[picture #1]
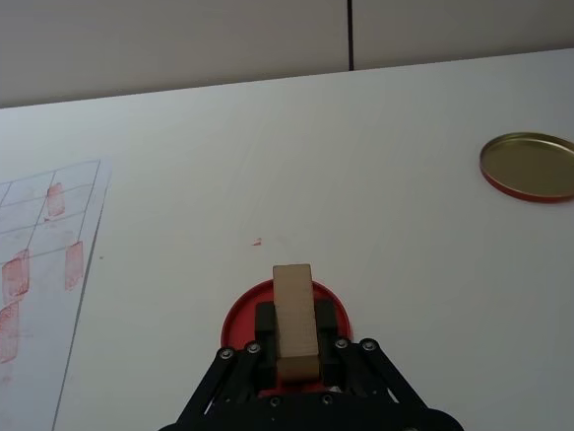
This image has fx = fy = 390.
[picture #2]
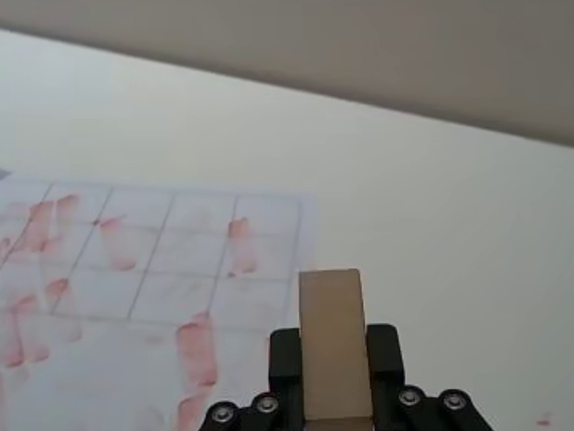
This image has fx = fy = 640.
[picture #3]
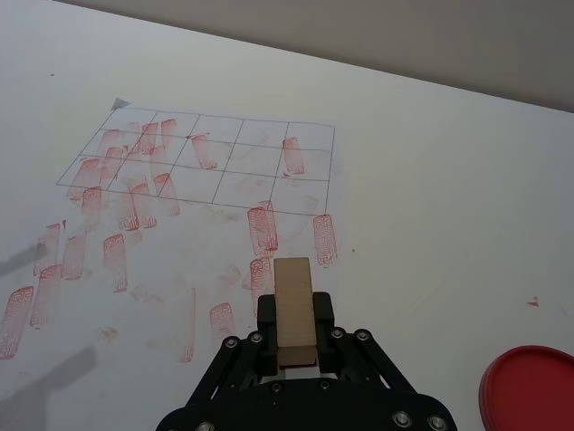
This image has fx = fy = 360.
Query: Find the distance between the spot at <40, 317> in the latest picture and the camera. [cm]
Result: 18.5
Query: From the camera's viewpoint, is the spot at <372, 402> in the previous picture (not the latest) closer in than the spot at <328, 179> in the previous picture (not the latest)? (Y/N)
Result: Y.
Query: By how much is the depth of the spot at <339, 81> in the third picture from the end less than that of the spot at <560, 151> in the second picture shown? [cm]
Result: 7.3
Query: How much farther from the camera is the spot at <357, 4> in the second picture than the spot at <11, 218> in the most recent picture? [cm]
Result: 17.6
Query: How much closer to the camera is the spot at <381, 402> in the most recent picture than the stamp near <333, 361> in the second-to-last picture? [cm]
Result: 5.9
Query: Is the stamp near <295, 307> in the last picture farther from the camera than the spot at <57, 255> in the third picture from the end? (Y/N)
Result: N.
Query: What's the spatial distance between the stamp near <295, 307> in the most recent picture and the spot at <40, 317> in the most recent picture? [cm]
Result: 13.5
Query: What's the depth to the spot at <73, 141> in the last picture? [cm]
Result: 25.8
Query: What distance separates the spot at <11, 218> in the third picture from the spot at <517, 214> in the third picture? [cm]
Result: 31.1
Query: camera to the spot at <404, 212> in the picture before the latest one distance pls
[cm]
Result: 36.8
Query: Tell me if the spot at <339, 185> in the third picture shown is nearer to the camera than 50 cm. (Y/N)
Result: Y.
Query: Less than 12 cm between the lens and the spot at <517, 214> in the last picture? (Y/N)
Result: N.
